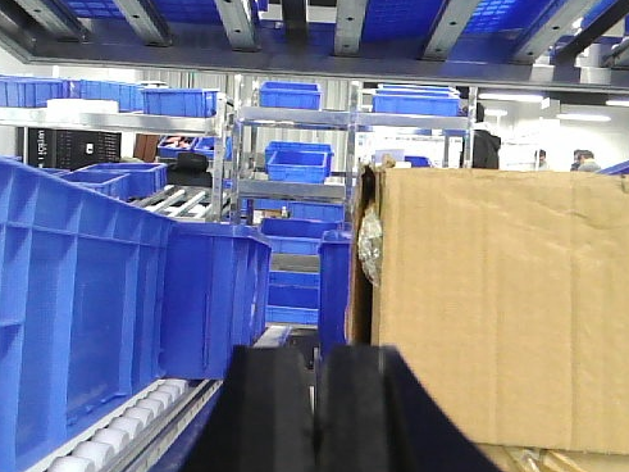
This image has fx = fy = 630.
In this image, the depth of the surface at column 263, row 248 is roughly 874 mm.
In this image, the depth of the surface at column 372, row 39 is roughly 1073 mm.
In this image, the depth of the cardboard box at pixel column 545, row 304 is roughly 364 mm.
In this image, the depth of the surface at column 103, row 311 is roughly 477 mm.
